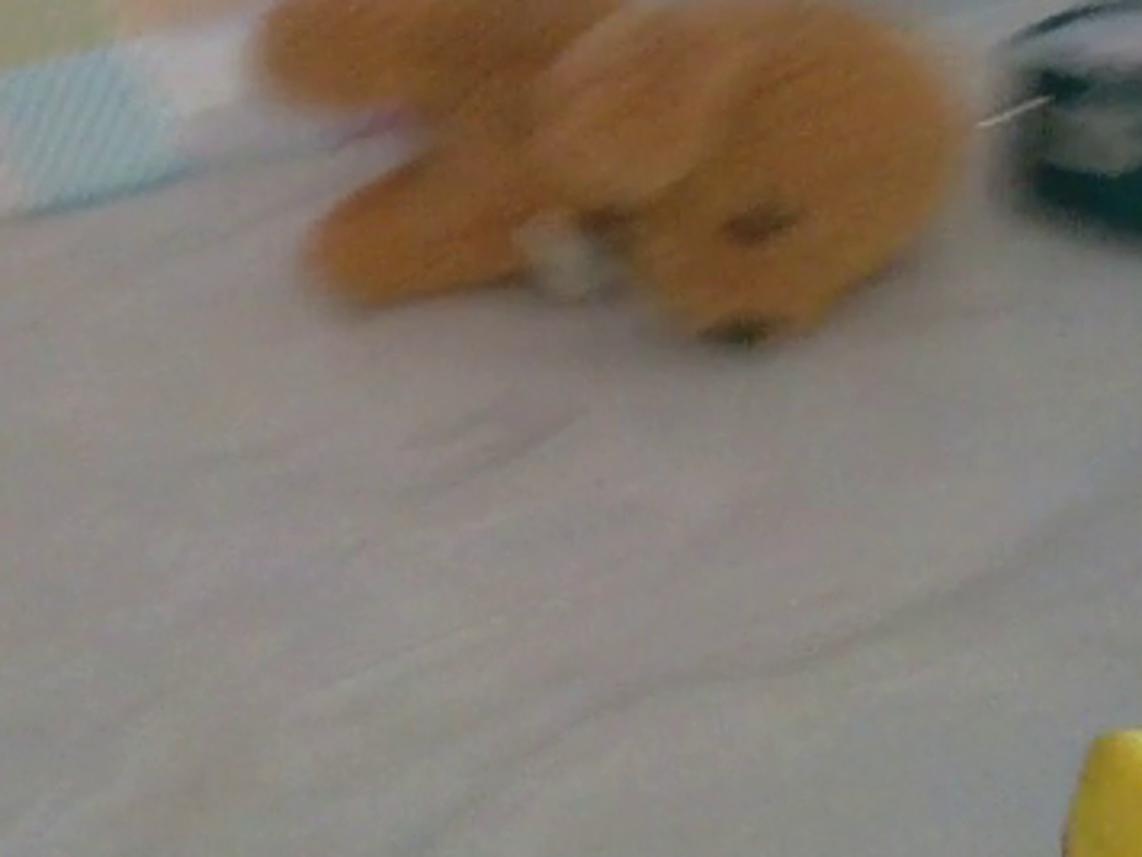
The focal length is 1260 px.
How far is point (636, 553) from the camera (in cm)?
36.0
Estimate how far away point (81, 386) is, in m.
0.52
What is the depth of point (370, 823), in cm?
31.2
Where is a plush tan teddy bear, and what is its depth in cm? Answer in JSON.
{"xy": [755, 142], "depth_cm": 37.2}
